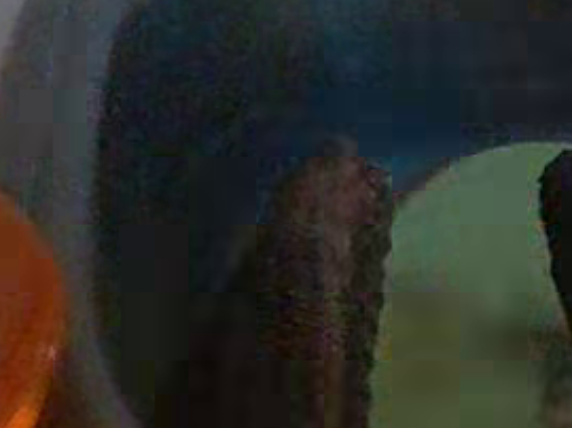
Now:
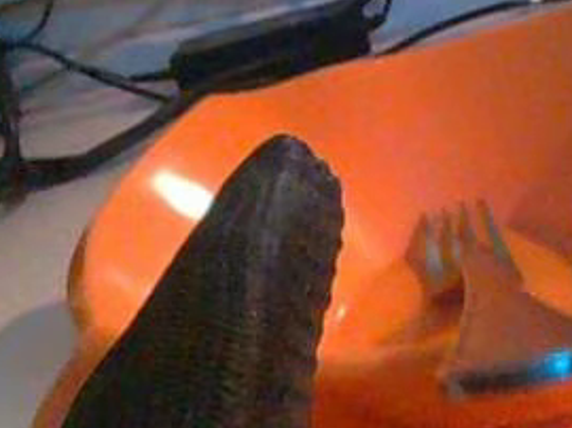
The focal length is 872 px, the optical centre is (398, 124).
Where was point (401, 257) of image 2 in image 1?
out of view
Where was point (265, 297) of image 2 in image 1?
on the gripper
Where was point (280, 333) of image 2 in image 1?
on the gripper
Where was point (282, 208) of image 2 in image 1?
on the gripper
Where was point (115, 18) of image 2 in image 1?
out of view
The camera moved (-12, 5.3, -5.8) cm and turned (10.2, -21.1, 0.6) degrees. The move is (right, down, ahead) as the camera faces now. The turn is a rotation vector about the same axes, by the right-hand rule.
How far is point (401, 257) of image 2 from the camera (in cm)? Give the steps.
In image 1: out of view, so can't triangulate
Estimated depth: about 28.7 cm
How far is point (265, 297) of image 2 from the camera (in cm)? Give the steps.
In image 1: it moves with the camera, so can't triangulate
Estimated depth: about 7.2 cm
